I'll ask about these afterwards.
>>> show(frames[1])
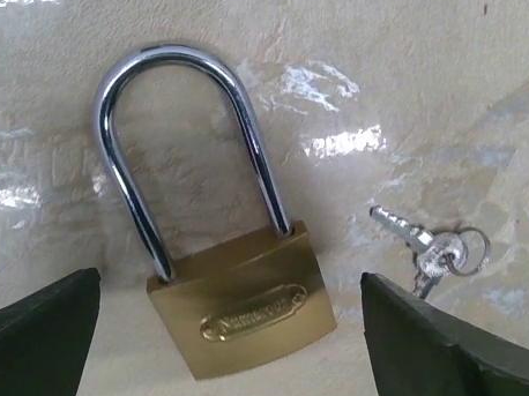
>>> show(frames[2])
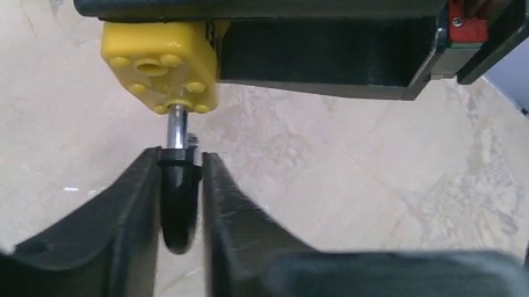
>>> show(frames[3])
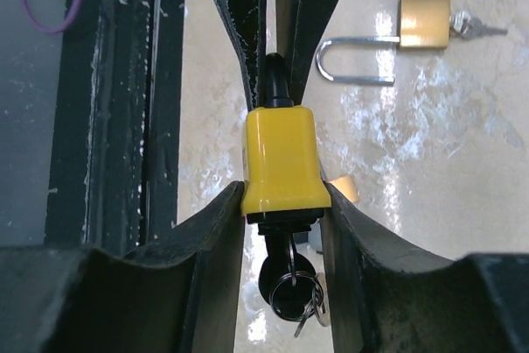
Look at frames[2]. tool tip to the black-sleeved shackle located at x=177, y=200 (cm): 3.2
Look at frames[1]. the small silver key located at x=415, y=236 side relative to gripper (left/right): right
